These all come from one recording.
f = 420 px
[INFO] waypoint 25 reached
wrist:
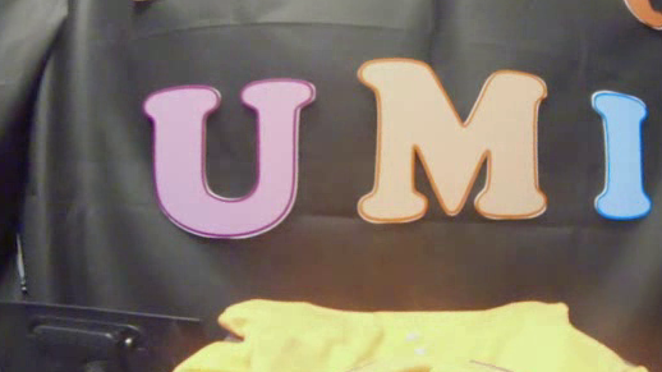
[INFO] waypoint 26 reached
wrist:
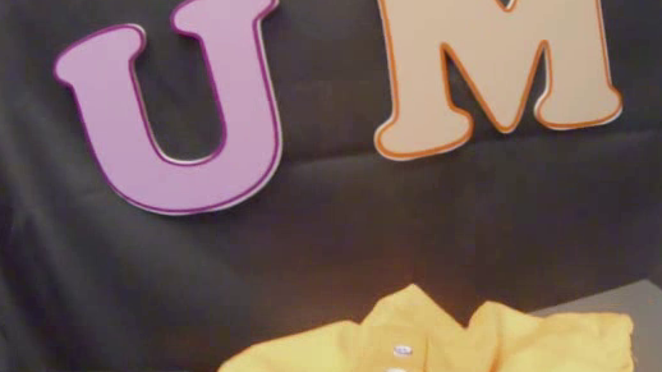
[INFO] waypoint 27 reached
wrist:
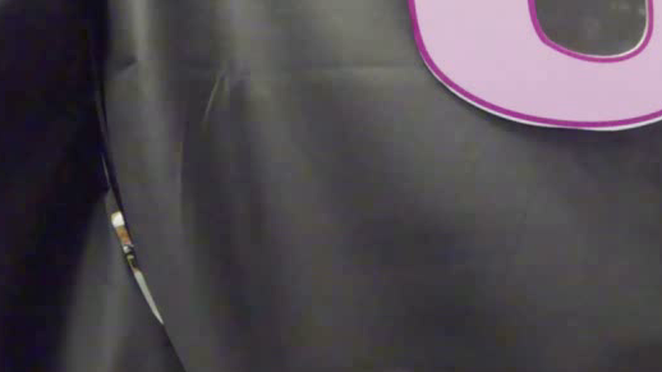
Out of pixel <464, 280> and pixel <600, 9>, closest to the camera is pixel <600, 9>.
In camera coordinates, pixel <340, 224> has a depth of 29 cm.
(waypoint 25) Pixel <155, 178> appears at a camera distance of 68 cm.
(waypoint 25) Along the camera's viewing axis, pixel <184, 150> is 67 cm out.
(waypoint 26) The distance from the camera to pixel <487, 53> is 40 cm.
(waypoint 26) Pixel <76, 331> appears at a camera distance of 54 cm.
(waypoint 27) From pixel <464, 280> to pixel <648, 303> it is 16 cm.
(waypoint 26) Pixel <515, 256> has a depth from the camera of 49 cm.
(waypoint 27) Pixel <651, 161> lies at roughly 22 cm from the camera.
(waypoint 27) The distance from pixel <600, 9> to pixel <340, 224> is 25 cm.
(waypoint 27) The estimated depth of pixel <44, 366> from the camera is 24 cm.
